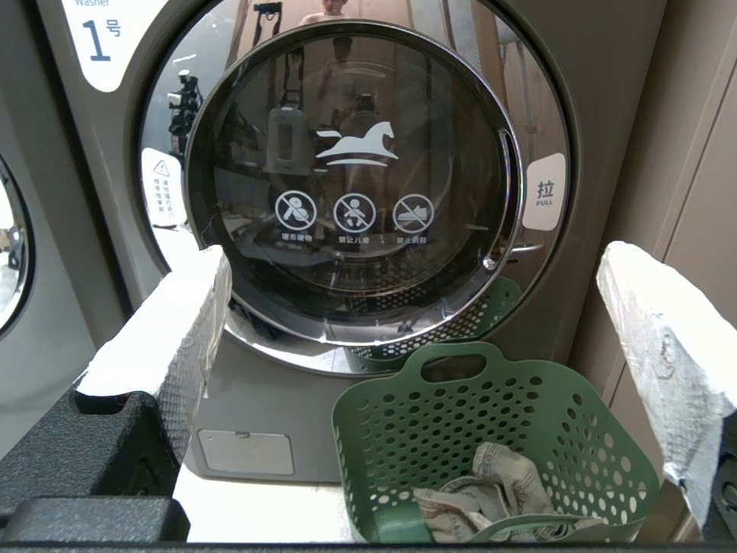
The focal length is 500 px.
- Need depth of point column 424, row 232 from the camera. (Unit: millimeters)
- The range from the camera to point column 424, row 232 is 659 millimeters.
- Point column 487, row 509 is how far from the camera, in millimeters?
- The depth of point column 487, row 509 is 778 millimeters.
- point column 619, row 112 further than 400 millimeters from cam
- Yes
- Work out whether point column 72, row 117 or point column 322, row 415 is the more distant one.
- Measured from the camera, the farther of point column 72, row 117 and point column 322, row 415 is point column 322, row 415.
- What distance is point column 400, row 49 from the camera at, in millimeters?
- The estimated depth of point column 400, row 49 from the camera is 541 millimeters.
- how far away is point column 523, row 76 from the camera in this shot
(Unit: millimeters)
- The estimated depth of point column 523, row 76 from the camera is 554 millimeters.
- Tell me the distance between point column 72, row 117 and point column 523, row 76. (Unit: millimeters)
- Point column 72, row 117 and point column 523, row 76 sit about 554 millimeters from each other.
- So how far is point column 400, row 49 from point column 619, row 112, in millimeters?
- Between point column 400, row 49 and point column 619, row 112, the distance is 268 millimeters.
